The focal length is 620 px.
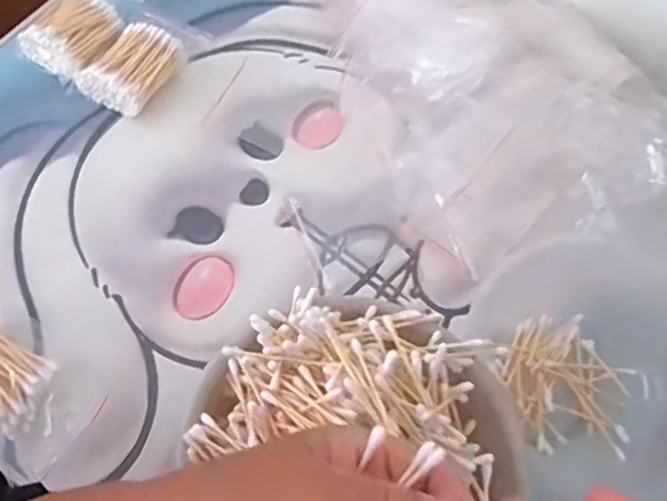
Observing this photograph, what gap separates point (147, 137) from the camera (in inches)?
18.92

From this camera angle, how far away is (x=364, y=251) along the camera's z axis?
0.47 m

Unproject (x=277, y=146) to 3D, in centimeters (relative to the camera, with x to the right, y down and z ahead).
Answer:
(-4.6, -8.4, 50.2)

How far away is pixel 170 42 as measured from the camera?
48.8 cm

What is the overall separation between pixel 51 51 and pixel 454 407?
1.312 feet

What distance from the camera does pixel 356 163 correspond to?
19.58 inches

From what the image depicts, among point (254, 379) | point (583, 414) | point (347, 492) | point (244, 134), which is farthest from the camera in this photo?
point (244, 134)

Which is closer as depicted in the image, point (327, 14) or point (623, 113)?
point (623, 113)

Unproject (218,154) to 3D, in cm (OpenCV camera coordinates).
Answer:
(-9.2, -7.6, 48.6)

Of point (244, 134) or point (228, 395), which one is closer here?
point (228, 395)

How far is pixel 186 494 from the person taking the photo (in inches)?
9.14

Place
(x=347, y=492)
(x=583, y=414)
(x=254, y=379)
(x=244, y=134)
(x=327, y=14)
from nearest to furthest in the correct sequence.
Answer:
(x=347, y=492) → (x=254, y=379) → (x=583, y=414) → (x=244, y=134) → (x=327, y=14)

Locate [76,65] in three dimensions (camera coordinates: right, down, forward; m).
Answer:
(-0.206, -0.148, 0.474)

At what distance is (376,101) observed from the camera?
52.1 cm

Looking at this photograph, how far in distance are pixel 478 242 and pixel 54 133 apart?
0.33 metres

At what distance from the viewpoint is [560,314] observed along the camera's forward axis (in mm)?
475

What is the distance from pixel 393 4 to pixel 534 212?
0.709ft

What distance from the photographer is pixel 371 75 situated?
53.3cm

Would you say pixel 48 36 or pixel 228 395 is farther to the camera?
pixel 48 36

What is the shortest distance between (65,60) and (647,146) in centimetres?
45.5

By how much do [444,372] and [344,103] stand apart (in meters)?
0.26

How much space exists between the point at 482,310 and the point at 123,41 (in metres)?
0.34

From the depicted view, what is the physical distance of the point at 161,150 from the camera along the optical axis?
478 mm
